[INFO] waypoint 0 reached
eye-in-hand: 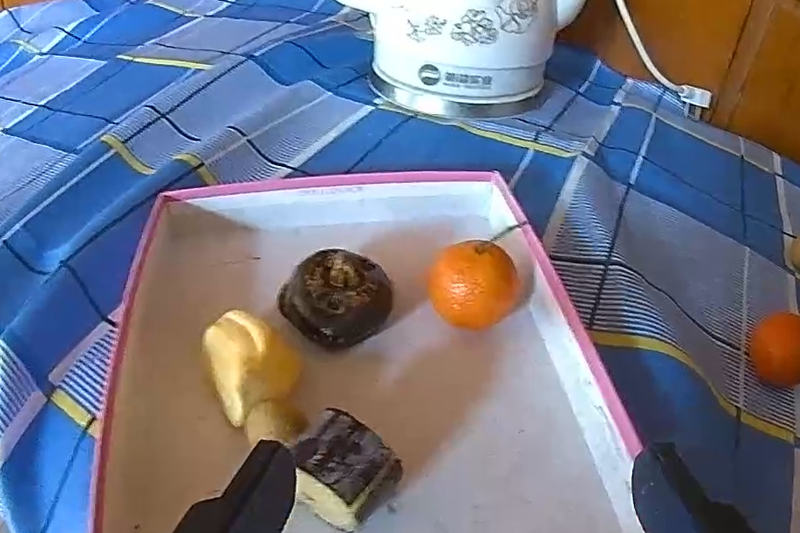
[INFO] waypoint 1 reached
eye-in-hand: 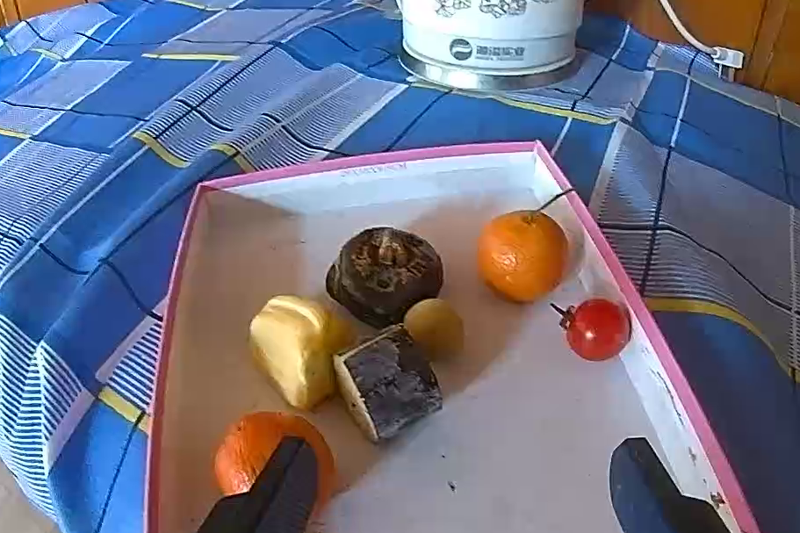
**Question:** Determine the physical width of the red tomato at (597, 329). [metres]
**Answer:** 0.028

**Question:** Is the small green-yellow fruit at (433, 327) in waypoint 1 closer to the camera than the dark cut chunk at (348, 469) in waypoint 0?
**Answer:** no

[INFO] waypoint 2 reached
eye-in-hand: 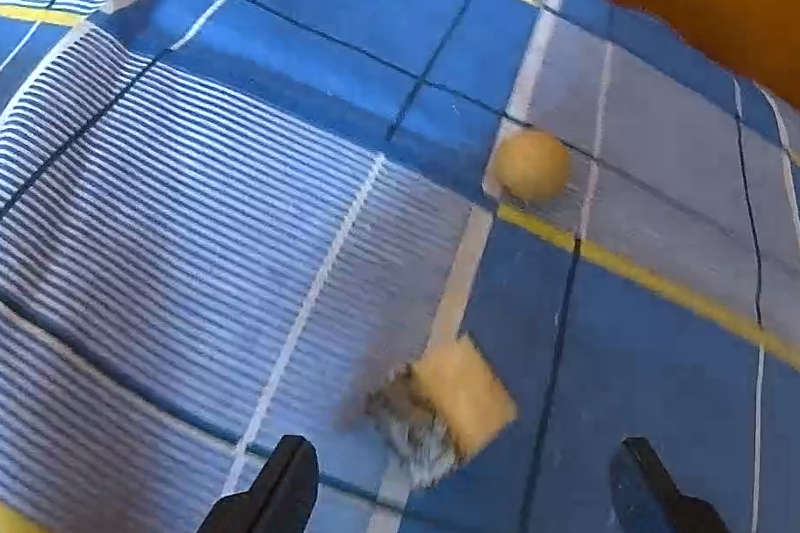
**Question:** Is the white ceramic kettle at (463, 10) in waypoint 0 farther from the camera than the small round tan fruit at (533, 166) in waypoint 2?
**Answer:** yes

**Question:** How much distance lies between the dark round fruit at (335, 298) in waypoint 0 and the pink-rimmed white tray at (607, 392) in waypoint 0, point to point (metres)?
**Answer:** 0.114

